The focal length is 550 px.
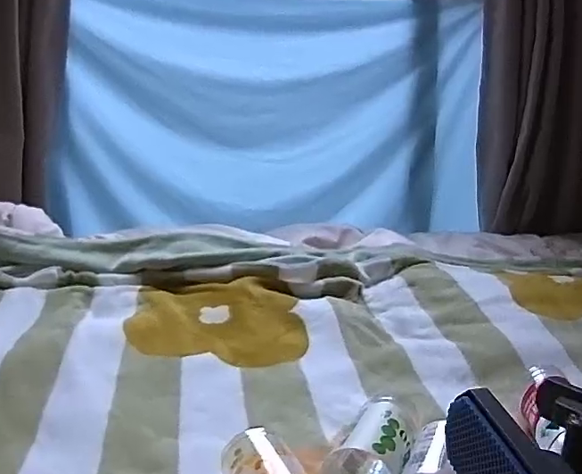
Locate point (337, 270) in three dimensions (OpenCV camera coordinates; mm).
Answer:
(71, 51, 843)

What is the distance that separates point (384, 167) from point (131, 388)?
37.74 inches

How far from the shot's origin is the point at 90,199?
123.4 cm

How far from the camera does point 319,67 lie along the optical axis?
4.172 ft

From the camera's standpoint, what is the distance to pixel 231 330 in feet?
2.258

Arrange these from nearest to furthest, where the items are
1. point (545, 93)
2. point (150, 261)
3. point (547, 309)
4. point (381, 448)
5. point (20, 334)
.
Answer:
point (381, 448)
point (20, 334)
point (547, 309)
point (150, 261)
point (545, 93)

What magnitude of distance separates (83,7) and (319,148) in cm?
65.0

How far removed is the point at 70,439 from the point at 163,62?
0.955 meters

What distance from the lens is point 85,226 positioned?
1245 mm

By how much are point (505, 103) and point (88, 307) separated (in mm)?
1013

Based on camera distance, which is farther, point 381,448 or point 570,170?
point 570,170

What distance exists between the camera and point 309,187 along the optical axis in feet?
4.331

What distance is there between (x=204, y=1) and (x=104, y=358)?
3.011 feet

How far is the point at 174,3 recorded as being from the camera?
1.178 metres

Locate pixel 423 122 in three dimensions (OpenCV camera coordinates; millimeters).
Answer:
(339, -285, 1344)

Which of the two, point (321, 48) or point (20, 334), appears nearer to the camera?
point (20, 334)

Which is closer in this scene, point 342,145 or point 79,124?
point 79,124

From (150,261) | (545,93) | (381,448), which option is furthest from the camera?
(545,93)

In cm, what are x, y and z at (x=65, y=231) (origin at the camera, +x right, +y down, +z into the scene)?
(-53.2, -1.3, 123.1)

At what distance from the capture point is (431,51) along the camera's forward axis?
130.6 centimetres

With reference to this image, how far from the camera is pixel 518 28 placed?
1155mm

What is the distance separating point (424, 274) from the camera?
84.0 cm

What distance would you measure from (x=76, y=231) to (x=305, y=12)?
0.761 metres
